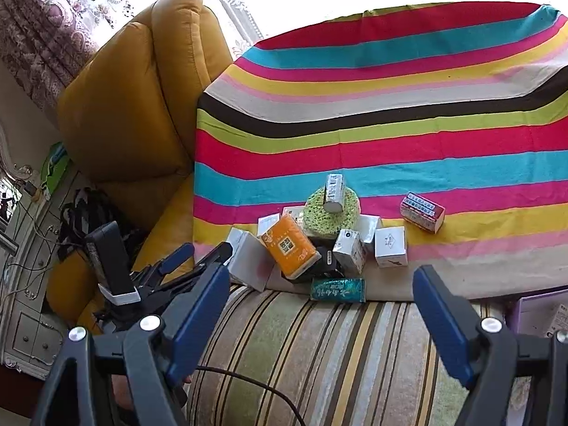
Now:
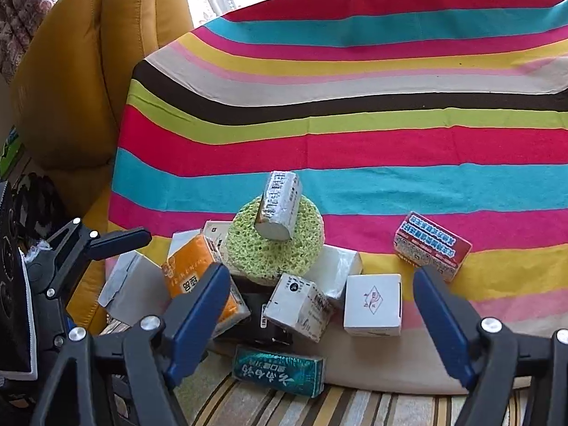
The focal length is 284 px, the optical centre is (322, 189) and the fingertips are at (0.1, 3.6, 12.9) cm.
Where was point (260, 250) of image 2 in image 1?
[325, 219]
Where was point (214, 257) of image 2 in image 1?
[298, 226]
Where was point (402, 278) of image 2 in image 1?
[405, 228]
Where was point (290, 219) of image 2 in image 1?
[342, 200]
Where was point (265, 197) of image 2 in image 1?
[327, 189]
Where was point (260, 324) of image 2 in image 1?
[326, 262]
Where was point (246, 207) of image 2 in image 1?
[312, 196]
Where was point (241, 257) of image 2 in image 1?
[314, 224]
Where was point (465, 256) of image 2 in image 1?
[441, 214]
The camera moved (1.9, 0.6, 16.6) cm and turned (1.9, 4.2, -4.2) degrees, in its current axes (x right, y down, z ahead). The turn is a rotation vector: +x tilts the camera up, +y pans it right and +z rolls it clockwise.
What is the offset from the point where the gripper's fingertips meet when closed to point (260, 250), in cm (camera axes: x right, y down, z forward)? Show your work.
In image 1: (325, 219)
Lens distortion: small
Corrected for the turn = (325, 219) rotated by (-1.9, -4.2, 4.2) degrees = (302, 228)
Shift in x = 302 - 260 = 42 px
Pixels from centre = 302 - 322 = -20 px
Depth = (focal length * move right - pixels from centre * move ahead) / shift = (284 * 1.9 - (-20) * 16.6) / 42 = (539.6 - (-332)) / 42 = 871.6 / 42 = 20.8 cm
Right of the camera ~ -4.7 cm
Down from the camera ~ 4.7 cm
From the fingertips = (right, down, depth) - fingertips = (-4.7, 4.7, 20.8) - (0.1, 3.6, 12.9) = (-4.8, 1.1, 7.9) cm
Between the fingers? no
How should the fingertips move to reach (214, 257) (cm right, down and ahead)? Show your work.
In image 1: (298, 226)
Lens distortion: too large to triangulate
Depth ~ 20.4 cm
Right of the camera ~ -8.4 cm
Down from the camera ~ 5.3 cm
From the fingertips = (right, down, depth) - fingertips = (-8.4, 5.3, 20.4) - (0.1, 3.6, 12.9) = (-8.5, 1.7, 7.5) cm
Between the fingers? no
